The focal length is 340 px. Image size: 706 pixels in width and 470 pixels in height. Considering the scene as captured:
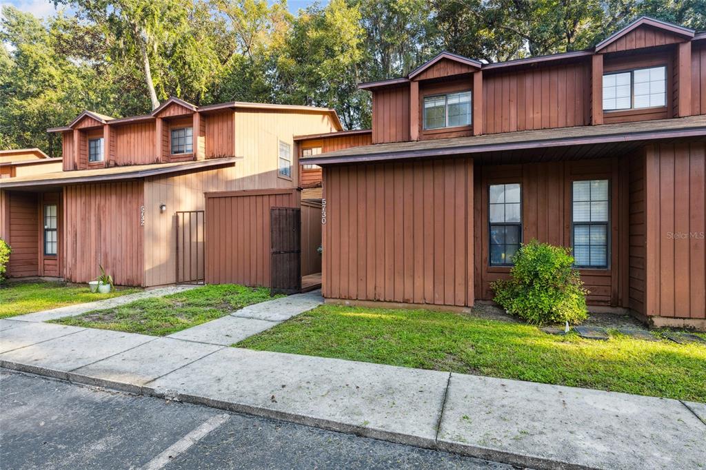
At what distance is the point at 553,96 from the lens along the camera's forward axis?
775cm

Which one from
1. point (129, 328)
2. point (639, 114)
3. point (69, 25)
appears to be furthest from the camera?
point (69, 25)

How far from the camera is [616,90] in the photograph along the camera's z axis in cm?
728

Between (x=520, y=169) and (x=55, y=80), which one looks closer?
(x=520, y=169)

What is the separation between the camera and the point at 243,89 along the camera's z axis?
2342cm

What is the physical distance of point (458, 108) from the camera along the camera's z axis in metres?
8.39

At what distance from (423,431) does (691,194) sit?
6139mm

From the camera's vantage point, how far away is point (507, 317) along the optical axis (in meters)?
6.39

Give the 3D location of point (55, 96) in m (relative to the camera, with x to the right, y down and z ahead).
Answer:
(-19.92, -9.30, 22.97)

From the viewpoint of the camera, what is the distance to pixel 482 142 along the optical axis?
6469 mm

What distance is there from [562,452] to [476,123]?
7106 millimetres

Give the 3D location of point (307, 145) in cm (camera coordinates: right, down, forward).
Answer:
(-198, -386, 1484)

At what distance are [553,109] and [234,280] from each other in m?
9.08

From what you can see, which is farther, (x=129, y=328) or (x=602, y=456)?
(x=129, y=328)

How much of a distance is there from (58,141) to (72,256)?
74.3 ft

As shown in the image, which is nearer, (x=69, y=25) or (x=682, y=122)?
(x=682, y=122)

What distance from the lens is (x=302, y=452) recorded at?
254 centimetres

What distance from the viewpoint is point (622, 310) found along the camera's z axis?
6.55 m

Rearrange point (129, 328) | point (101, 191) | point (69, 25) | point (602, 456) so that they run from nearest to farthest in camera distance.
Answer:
point (602, 456) → point (129, 328) → point (101, 191) → point (69, 25)

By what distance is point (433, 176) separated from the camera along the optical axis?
6.70m

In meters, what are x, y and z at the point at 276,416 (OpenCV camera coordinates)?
(-0.66, 1.59, 2.99)

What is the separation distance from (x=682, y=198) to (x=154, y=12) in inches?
849

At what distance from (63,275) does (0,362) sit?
351 inches
